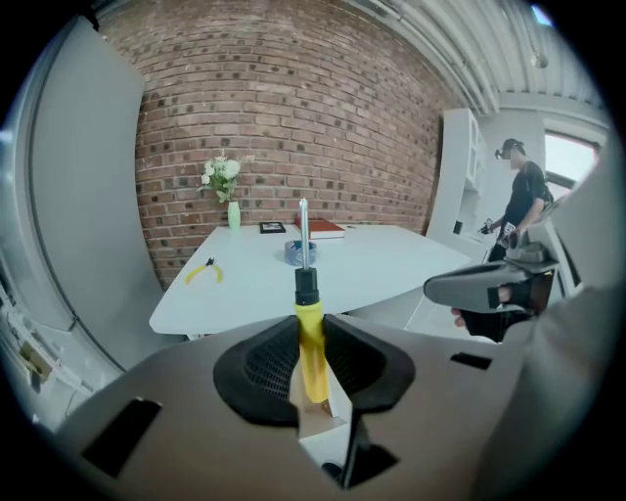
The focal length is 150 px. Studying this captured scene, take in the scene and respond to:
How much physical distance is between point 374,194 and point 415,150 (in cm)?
58.8

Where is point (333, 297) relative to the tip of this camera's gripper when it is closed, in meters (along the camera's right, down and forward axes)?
(0.035, 0.047, 0.173)

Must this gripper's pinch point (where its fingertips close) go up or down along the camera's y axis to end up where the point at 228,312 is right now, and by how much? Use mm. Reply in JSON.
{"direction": "down", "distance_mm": 56}

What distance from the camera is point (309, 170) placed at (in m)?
0.70

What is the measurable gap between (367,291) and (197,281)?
376 millimetres

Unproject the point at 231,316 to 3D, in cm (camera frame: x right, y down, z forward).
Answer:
(-13.1, 11.3, 21.1)

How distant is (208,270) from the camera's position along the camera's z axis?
313mm

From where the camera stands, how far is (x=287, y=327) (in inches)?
3.58

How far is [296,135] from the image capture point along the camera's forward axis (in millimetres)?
609

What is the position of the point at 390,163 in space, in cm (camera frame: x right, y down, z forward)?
(54.9, -58.1, 87.2)

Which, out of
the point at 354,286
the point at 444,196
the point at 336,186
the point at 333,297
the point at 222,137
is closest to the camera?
the point at 333,297

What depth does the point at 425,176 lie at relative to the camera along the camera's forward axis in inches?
41.94

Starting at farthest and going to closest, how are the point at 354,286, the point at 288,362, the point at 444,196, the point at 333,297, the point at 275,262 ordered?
1. the point at 444,196
2. the point at 275,262
3. the point at 354,286
4. the point at 333,297
5. the point at 288,362

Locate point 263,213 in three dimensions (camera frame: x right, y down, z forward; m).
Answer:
(-0.237, -0.168, 0.703)

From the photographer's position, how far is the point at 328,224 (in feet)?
2.30

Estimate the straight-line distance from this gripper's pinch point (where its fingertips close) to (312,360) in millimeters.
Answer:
40

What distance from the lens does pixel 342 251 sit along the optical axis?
49.7 cm

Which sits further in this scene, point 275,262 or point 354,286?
point 275,262

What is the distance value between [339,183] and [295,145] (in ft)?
1.04

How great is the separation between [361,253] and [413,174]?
3.367 feet

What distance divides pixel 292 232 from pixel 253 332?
1.917 feet

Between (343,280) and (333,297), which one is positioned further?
(343,280)

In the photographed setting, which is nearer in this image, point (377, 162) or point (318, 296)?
point (318, 296)

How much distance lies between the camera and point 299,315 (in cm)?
10.5

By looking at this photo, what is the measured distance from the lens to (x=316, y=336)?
0.10m

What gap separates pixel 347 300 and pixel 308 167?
66.7 cm

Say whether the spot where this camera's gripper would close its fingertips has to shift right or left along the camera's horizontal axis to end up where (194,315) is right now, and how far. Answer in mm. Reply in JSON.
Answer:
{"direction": "left", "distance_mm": 203}
